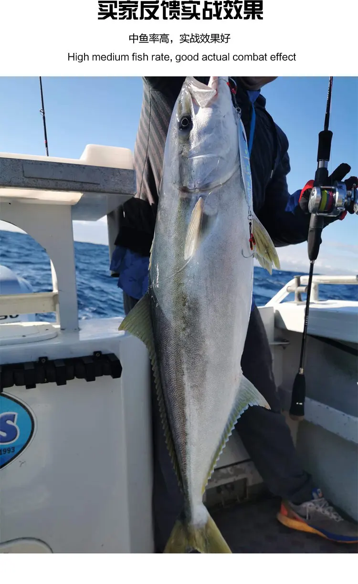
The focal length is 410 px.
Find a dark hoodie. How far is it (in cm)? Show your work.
Position in the image: (151, 177)
Opposite edges: (120, 215), (286, 140)
Size in the image = √((286 - 120)² + (215 - 140)²) = 182 px
Physical size ≈ 56.8 cm
Distance = focal length · physical size / size in the image = 410 · 56.8 / 182 = 128.0 cm
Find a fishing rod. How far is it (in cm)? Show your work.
Position in the image: (44, 117)
Opposite edges: (39, 77), (47, 155)
Size in the image = √((47 - 39)² + (155 - 77)²) = 78 px
Physical size ≈ 36.6 cm
Distance = focal length · physical size / size in the image = 410 · 36.6 / 78 = 192.4 cm
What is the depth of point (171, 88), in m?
1.179
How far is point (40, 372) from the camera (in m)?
0.991
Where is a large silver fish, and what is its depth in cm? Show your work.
Position in the image: (200, 294)
Opposite edges: (193, 547), (214, 77)
Size in the image = √((214 - 193)² + (547 - 77)²) = 470 px
Physical size ≈ 97.6 cm
Distance = focal length · physical size / size in the image = 410 · 97.6 / 470 = 85.1 cm
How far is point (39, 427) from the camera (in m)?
1.028
